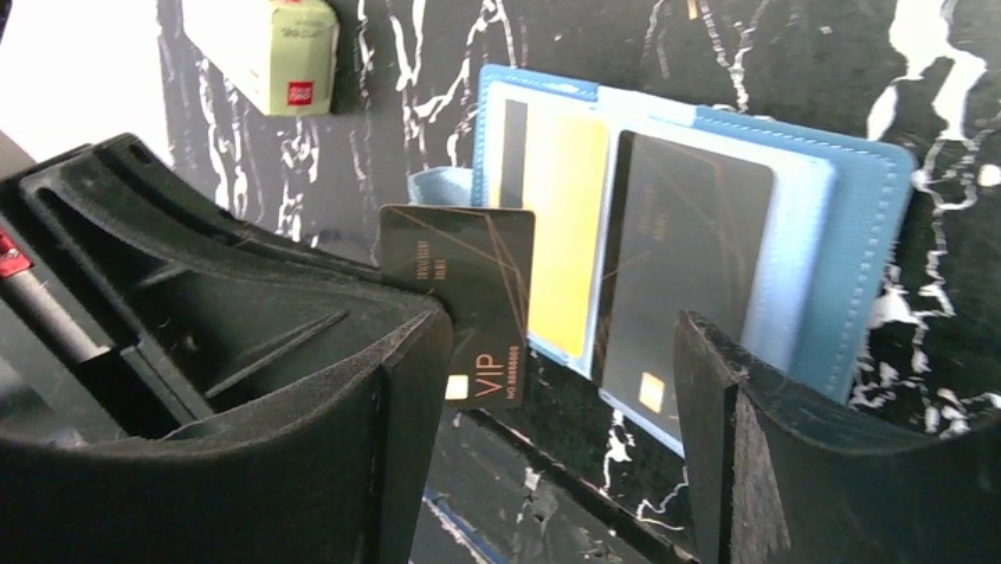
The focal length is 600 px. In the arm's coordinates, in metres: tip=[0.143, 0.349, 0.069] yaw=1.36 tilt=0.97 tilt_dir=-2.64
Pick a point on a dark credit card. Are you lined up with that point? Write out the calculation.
Dark credit card: at (456, 250)
Spot straight below the gripper: (663, 289)
Offset right in the picture ≈ -0.074 m
Offset up in the picture ≈ 0.005 m
Picture right, in the arm's axes = (cos(yaw), sin(yaw)) = (cos(1.36), sin(1.36)) = (0.209, 0.978)
Picture up, in the arm's axes = (-sin(yaw), cos(yaw)) = (-0.978, 0.209)
Move = offset right × picture right + offset up × picture up = -0.074 × (0.209, 0.978) + 0.005 × (-0.978, 0.209) = (-0.020, -0.071) m
Target = tip + move = (0.143, 0.349) + (-0.020, -0.071) = (0.123, 0.278) m
Distance to move = √((-0.020)² + (-0.071)²) = 0.074 m
Lined up (within 0.02 m)? 0.074 ≥ 0.02, so no
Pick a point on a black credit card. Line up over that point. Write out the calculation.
Black credit card: at (689, 220)
Spot straight below the gripper: (663, 289)
Offset right in the picture ≈ 0.009 m
Offset up in the picture ≈ 0.021 m
Picture right, in the arm's axes = (cos(yaw), sin(yaw)) = (cos(1.36), sin(1.36)) = (0.209, 0.978)
Picture up, in the arm's axes = (-sin(yaw), cos(yaw)) = (-0.978, 0.209)
Move = offset right × picture right + offset up × picture up = 0.009 × (0.209, 0.978) + 0.021 × (-0.978, 0.209) = (-0.019, 0.013) m
Target = tip + move = (0.143, 0.349) + (-0.019, 0.013) = (0.124, 0.362) m
Distance to move = √((-0.019)² + 0.013²) = 0.023 m
Lined up before moving (within 0.02 m)? 0.023 ≥ 0.02, so no
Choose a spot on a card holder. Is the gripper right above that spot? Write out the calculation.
Card holder: at (754, 204)
Spot straight below the gripper: (663, 289)
Offset right in the picture ≈ 0.028 m
Offset up in the picture ≈ 0.027 m
Picture right, in the arm's axes = (cos(yaw), sin(yaw)) = (cos(1.36), sin(1.36)) = (0.209, 0.978)
Picture up, in the arm's axes = (-sin(yaw), cos(yaw)) = (-0.978, 0.209)
Move = offset right × picture right + offset up × picture up = 0.028 × (0.209, 0.978) + 0.027 × (-0.978, 0.209) = (-0.021, 0.033) m
Target = tip + move = (0.143, 0.349) + (-0.021, 0.033) = (0.122, 0.382) m
Distance to move = √((-0.021)² + 0.033²) = 0.039 m
Lined up (within 0.02 m)? 0.039 ≥ 0.02, so no
